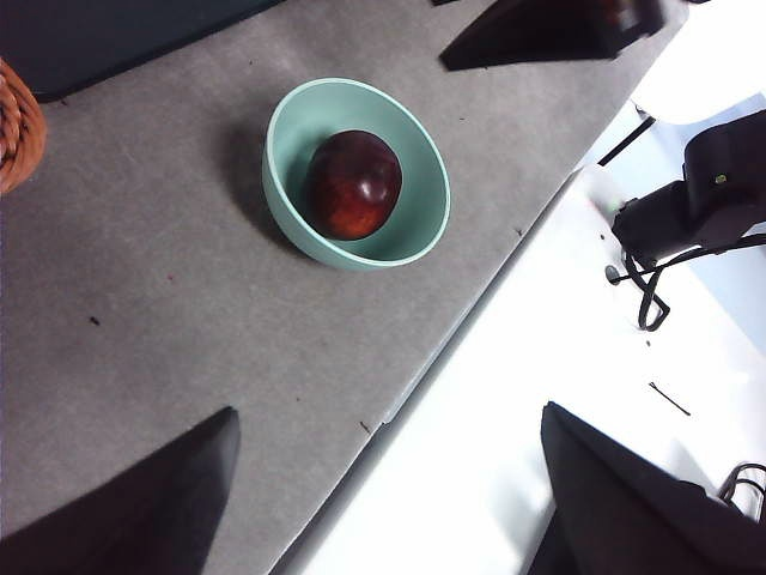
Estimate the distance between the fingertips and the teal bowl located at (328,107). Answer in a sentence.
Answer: That's about 266 millimetres.
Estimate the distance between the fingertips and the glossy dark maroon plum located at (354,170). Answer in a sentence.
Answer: That's about 213 millimetres.
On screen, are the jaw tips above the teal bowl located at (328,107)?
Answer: No.
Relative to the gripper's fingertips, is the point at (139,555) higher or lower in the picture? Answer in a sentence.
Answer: The point at (139,555) is lower in the picture.
